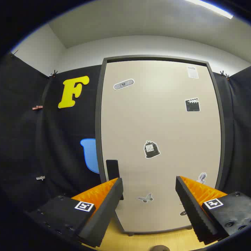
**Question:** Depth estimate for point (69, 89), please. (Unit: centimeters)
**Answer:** 84.0

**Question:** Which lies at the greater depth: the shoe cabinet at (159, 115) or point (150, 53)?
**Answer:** point (150, 53)

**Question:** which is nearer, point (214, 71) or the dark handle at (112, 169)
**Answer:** dark handle at (112, 169)

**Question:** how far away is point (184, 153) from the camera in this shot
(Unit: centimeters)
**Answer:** 25.8

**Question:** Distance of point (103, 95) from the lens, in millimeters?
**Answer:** 312

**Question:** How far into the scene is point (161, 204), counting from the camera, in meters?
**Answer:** 0.252

